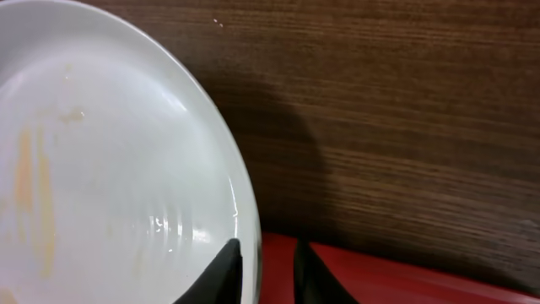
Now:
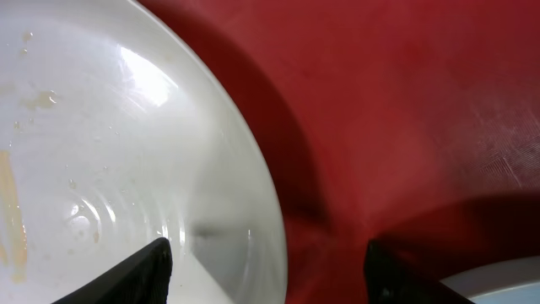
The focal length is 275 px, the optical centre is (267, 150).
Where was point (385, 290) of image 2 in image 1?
on the gripper
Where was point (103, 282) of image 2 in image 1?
on the gripper
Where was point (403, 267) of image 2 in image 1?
on the gripper
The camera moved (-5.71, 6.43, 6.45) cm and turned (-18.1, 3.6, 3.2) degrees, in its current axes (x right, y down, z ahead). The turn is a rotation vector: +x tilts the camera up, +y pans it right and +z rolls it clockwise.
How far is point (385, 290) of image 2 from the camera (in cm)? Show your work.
Same point in image 1: it moves with the camera, so can't triangulate
Estimated depth ≈ 7.9 cm
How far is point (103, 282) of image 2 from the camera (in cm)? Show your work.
Same point in image 1: it moves with the camera, so can't triangulate
Estimated depth ≈ 6.3 cm
